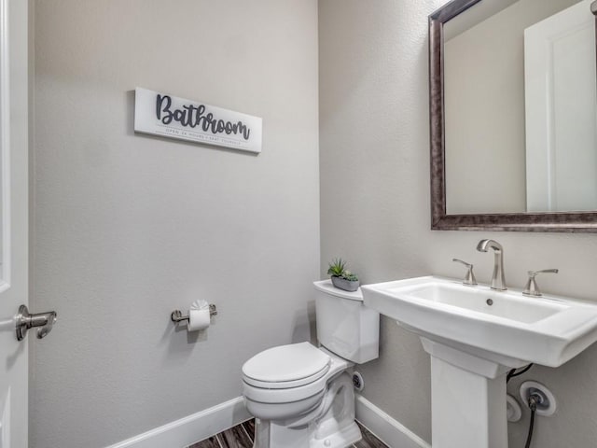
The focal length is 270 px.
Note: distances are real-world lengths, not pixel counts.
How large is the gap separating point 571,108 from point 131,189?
171 cm

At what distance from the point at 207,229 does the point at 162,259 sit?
0.87 ft

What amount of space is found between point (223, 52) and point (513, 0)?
1.32 metres

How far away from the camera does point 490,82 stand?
1034 millimetres

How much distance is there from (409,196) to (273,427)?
1.23 meters

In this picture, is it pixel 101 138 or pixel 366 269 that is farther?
pixel 366 269

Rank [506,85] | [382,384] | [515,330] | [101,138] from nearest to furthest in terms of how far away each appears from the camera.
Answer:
1. [515,330]
2. [506,85]
3. [101,138]
4. [382,384]

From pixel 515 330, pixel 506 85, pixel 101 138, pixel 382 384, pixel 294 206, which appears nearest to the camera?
pixel 515 330

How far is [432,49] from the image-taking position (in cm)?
116

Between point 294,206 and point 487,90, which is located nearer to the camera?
point 487,90

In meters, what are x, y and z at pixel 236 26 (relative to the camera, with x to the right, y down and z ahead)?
(-0.36, -1.14, 1.53)

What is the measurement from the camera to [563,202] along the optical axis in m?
0.85

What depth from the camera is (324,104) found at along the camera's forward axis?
182 cm

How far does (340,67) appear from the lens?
168cm

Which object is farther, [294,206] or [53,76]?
[294,206]

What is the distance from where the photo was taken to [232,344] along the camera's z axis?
4.97ft

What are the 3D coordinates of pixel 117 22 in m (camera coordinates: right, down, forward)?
(-0.83, -0.92, 1.22)

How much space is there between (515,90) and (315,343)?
67.7 inches

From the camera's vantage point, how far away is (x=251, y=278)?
5.17 feet

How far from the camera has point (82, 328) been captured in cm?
115

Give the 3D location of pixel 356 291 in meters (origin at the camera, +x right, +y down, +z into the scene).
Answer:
(0.30, 0.35, 1.39)

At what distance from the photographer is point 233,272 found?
1519 mm

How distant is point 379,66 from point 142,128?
4.08ft
